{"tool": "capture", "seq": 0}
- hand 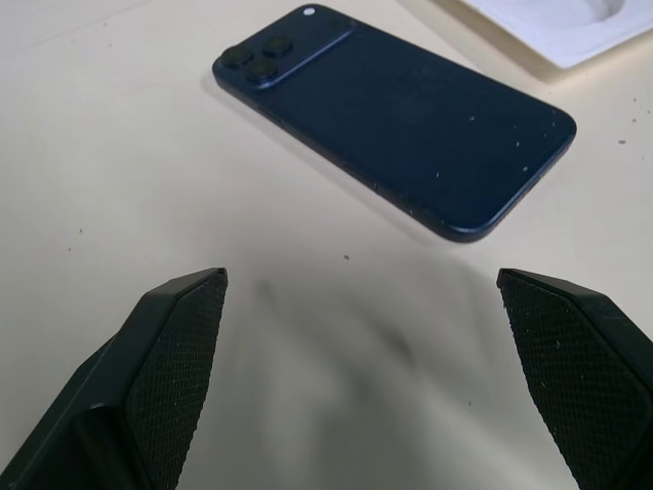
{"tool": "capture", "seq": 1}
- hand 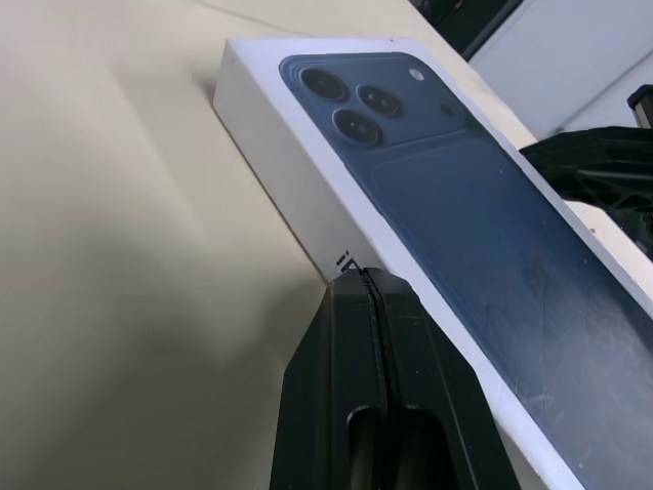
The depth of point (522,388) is 9.5 cm.
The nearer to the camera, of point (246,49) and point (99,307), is point (99,307).
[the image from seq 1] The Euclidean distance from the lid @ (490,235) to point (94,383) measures 11.1 cm.
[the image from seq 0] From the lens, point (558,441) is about 7.6 cm away.
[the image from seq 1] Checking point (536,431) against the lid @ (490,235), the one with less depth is point (536,431).
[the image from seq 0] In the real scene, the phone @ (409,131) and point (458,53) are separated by 7.1 cm, point to point.
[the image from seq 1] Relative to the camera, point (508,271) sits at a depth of 11.8 cm.
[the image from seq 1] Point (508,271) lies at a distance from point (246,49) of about 10.3 cm.
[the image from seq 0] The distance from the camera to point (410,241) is 14.1 cm.
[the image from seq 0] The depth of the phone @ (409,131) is 15.8 cm.
